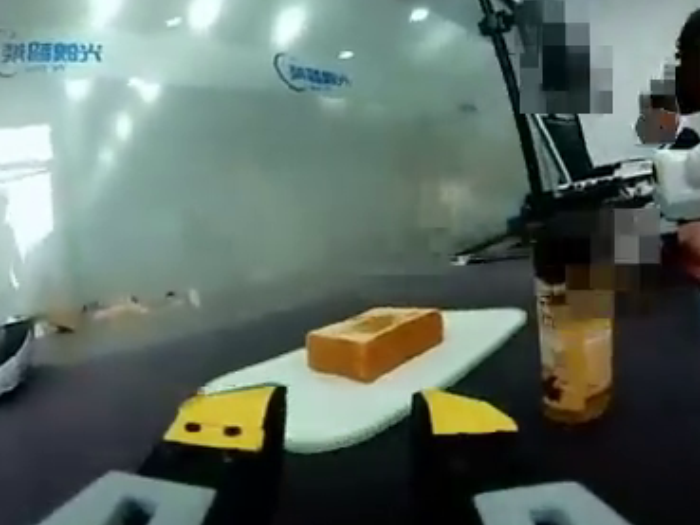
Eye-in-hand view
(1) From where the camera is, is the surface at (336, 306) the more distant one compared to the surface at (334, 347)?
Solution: Yes.
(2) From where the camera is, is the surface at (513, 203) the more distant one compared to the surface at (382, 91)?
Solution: Yes.
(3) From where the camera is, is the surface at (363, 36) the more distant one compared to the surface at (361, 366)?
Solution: Yes.
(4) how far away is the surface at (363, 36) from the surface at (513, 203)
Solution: Approximately 1.042 meters.
